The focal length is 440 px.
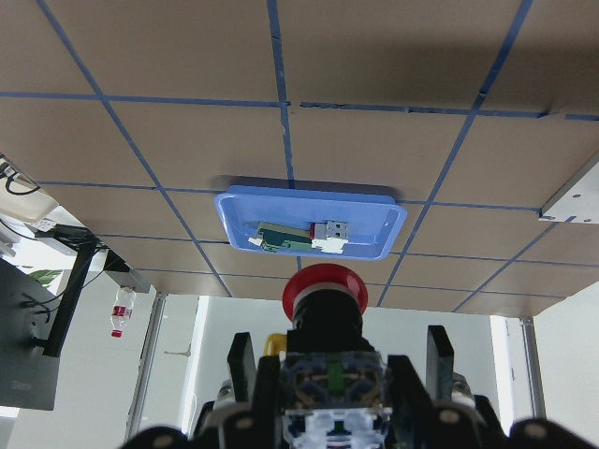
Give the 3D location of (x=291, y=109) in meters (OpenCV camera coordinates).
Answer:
(-0.013, -0.148, 0.560)

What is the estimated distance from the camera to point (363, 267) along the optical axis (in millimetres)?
1072

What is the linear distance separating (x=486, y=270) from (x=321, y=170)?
1.851ft

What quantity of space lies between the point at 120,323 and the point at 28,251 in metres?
0.375

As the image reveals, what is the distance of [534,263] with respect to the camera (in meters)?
0.963

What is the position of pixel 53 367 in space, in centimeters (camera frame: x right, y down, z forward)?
(-69.6, 40.1, 122.0)

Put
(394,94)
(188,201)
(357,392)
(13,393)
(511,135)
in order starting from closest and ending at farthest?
(357,392) < (394,94) < (511,135) < (188,201) < (13,393)

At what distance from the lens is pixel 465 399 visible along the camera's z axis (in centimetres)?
20.2

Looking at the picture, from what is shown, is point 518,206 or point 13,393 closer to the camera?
point 518,206

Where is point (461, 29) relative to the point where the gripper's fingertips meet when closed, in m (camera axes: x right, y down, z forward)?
(0.148, -0.252, 0.272)

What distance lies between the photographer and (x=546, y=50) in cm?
44.8

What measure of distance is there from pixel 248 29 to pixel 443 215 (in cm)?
49.7

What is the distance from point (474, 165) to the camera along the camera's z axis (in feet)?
2.099

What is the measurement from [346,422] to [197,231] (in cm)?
85.3

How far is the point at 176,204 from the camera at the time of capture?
835mm

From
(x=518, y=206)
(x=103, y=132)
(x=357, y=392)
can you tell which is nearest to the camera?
(x=357, y=392)

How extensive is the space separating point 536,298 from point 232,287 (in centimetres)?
86.2

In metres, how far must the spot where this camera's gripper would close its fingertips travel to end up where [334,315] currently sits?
0.028

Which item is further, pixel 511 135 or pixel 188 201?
pixel 188 201

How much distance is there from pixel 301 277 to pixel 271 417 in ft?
0.326

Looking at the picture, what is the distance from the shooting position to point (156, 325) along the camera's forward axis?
4.532 feet

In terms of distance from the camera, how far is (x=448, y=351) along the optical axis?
0.187 metres

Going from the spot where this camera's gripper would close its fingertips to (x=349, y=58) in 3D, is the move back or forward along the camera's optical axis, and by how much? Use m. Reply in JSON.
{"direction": "forward", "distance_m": 0.317}

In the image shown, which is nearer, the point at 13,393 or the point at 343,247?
the point at 343,247

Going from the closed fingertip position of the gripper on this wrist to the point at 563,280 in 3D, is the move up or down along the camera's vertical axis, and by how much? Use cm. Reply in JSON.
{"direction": "down", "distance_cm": 7.6}

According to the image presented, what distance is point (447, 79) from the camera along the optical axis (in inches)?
19.42

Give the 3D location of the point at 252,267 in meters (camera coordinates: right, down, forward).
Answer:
(-0.128, 0.111, 1.132)
